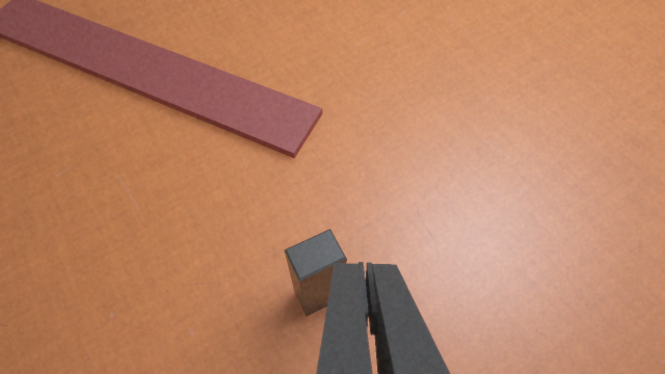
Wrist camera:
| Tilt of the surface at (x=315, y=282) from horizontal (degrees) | 90 |
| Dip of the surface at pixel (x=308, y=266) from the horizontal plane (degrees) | 0 |
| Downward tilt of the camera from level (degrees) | 60 |
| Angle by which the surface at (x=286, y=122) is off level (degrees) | 0 |
